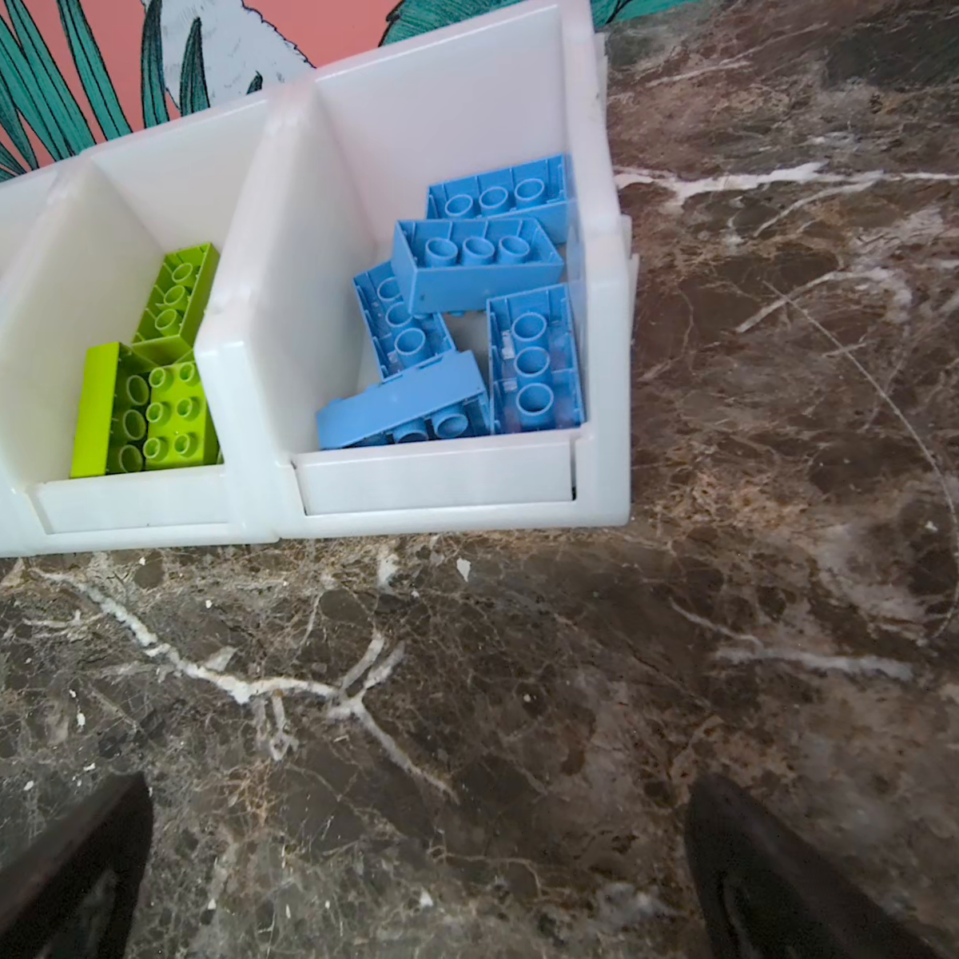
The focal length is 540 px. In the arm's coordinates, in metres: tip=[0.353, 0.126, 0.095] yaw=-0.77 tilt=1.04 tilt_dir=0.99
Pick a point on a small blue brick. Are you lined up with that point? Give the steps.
Small blue brick: pixel (411, 337)
Going straight down, the gripper lands at: (492, 819)
Offset right in the image ≈ -0.013 m
Offset up in the image ≈ 0.160 m
Image right, in the arm's axes = (cos(yaw), sin(yaw)) = (cos(-0.77), sin(-0.77)) = (0.718, -0.696)
Image up, in the arm's axes = (-sin(yaw), cos(yaw)) = (0.696, 0.718)
Move = offset right × image right + offset up × image up = -0.013 × (0.718, -0.696) + 0.160 × (0.696, 0.718) = (0.102, 0.124) m
New position = tip + move = (0.353, 0.126) + (0.102, 0.124) = (0.455, 0.250) m
Length of the move = √(0.102² + 0.124²) = 0.161 m
Lined up (within 0.02 m)? 0.161 ≥ 0.02, so no
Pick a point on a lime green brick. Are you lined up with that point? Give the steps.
Lime green brick: pixel (182, 434)
Going straight down, the gripper lands at: (492, 819)
Offset right in the image ≈ -0.122 m
Offset up in the image ≈ 0.142 m
Image right, in the arm's axes = (cos(yaw), sin(yaw)) = (cos(-0.77), sin(-0.77)) = (0.718, -0.696)
Image up, in the arm's axes = (-sin(yaw), cos(yaw)) = (0.696, 0.718)
Move = offset right × image right + offset up × image up = -0.122 × (0.718, -0.696) + 0.142 × (0.696, 0.718) = (0.011, 0.187) m
New position = tip + move = (0.353, 0.126) + (0.011, 0.187) = (0.364, 0.313) m
Length of the move = √(0.011² + 0.187²) = 0.187 m
Lined up (within 0.02 m)? 0.187 ≥ 0.02, so no
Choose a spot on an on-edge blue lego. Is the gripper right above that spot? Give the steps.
On-edge blue lego: pixel (534, 357)
Going straight down, the gripper lands at: (492, 819)
Offset right in the image ≈ 0.033 m
Offset up in the image ≈ 0.140 m
Image right, in the arm's axes = (cos(yaw), sin(yaw)) = (cos(-0.77), sin(-0.77)) = (0.718, -0.696)
Image up, in the arm's axes = (-sin(yaw), cos(yaw)) = (0.696, 0.718)
Move = offset right × image right + offset up × image up = 0.033 × (0.718, -0.696) + 0.140 × (0.696, 0.718) = (0.121, 0.078) m
New position = tip + move = (0.353, 0.126) + (0.121, 0.078) = (0.474, 0.204) m
Length of the move = √(0.121² + 0.078²) = 0.144 m
Lined up (within 0.02 m)? 0.144 ≥ 0.02, so no
